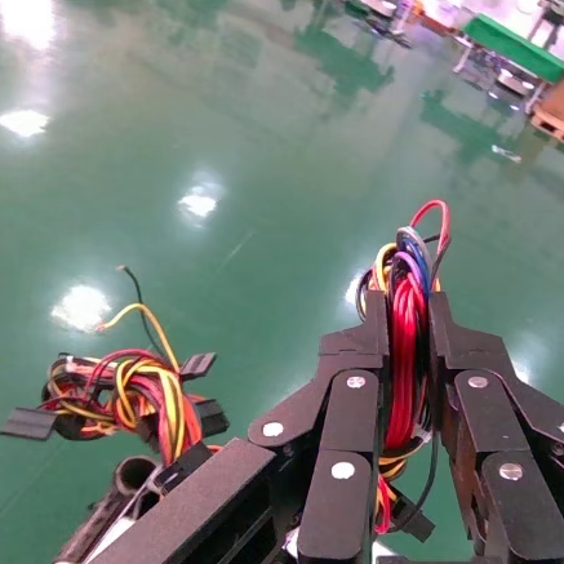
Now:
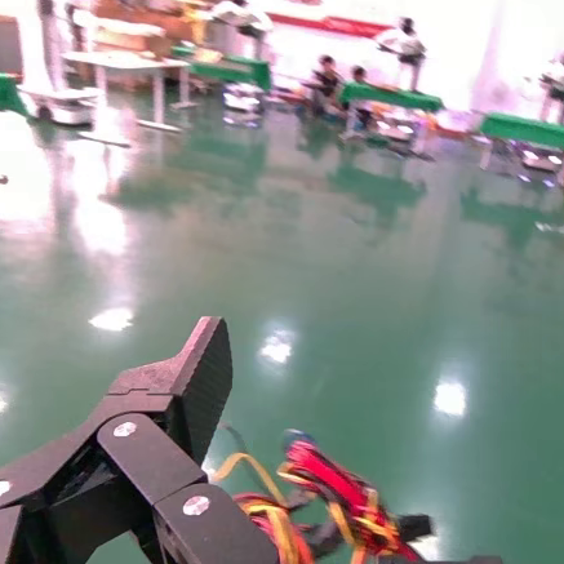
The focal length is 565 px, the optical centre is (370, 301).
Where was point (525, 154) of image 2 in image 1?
[501, 70]
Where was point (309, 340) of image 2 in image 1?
[236, 200]
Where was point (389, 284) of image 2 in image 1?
[331, 165]
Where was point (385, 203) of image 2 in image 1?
[347, 79]
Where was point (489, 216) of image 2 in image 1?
[448, 123]
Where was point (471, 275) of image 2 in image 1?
[415, 178]
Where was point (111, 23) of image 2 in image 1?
out of view
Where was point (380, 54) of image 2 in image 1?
out of view
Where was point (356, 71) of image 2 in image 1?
out of view
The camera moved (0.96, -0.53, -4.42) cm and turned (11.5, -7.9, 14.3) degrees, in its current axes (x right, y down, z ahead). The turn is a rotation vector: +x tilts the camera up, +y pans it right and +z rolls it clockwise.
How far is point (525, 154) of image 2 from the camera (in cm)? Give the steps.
In image 1: (501, 70)
Lens distortion: small
With the camera's turn undone = (501, 70) rotated by (-11.5, 7.9, -14.3) degrees = (528, 154)
Parallax in x = 528 - 525 = 3 px, too small to triangulate
Estimated depth ≈ 603.3 cm
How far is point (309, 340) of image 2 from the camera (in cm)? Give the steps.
In image 1: (236, 200)
Lens distortion: small
With the camera's turn undone = (236, 200) rotated by (-11.5, 7.9, -14.3) degrees = (311, 340)
Parallax in x = 311 - 309 = 2 px, too small to triangulate
Estimated depth ≈ 238.9 cm
